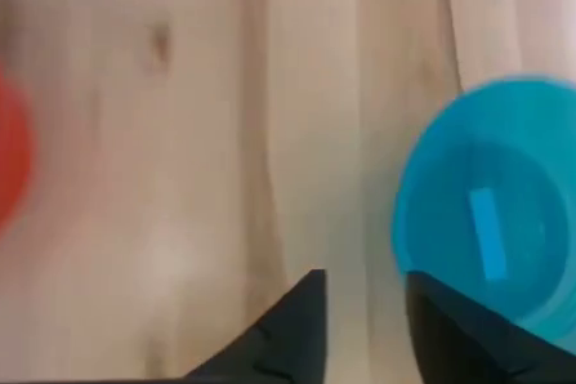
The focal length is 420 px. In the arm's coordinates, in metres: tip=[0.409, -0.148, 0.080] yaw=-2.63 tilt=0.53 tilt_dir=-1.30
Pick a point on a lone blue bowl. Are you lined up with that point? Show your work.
Lone blue bowl: at (532, 231)
Going straight down, the gripper lands at: (333, 288)
Offset right in the picture ≈ 0.106 m
Offset up in the picture ≈ 0.029 m
Picture right, in the arm's axes = (cos(yaw), sin(yaw)) = (cos(-2.63), sin(-2.63)) = (-0.872, -0.490)
Picture up, in the arm's axes = (-sin(yaw), cos(yaw)) = (0.490, -0.872)
Move = offset right × picture right + offset up × picture up = 0.106 × (-0.872, -0.490) + 0.029 × (0.490, -0.872) = (-0.078, -0.077) m
New position = tip + move = (0.409, -0.148) + (-0.078, -0.077) = (0.331, -0.225) m
Length of the move = √((-0.078)² + (-0.077)²) = 0.110 m
Lined up (within 0.02 m)? 0.110 ≥ 0.02, so no
